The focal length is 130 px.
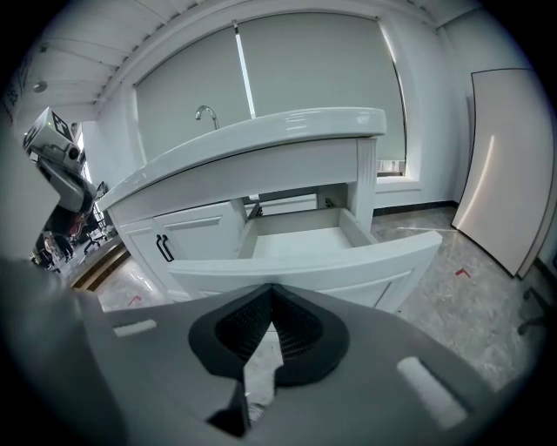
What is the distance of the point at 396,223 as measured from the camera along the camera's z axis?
1150mm

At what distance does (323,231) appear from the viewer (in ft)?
1.18

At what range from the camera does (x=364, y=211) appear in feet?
0.97

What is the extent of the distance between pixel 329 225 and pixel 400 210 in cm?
169.0

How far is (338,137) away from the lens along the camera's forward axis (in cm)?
22.3

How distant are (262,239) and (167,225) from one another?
0.31 meters

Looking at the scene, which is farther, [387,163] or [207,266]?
[387,163]

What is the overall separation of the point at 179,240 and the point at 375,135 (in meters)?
0.60

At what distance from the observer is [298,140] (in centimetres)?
22.4

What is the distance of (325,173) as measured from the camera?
265 millimetres

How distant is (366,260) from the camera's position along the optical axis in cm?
11.2

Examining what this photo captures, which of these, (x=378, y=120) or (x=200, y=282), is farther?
(x=378, y=120)

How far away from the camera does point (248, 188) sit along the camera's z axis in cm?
28.9

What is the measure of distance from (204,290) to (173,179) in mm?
290

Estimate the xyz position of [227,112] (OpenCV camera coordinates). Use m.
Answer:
(-0.540, -1.156, 1.128)

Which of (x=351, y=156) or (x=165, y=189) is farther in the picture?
(x=165, y=189)

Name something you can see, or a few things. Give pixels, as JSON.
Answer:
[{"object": "white board", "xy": [501, 165]}]

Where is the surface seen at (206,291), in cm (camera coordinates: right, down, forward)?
(-8.6, 8.5, 13.6)
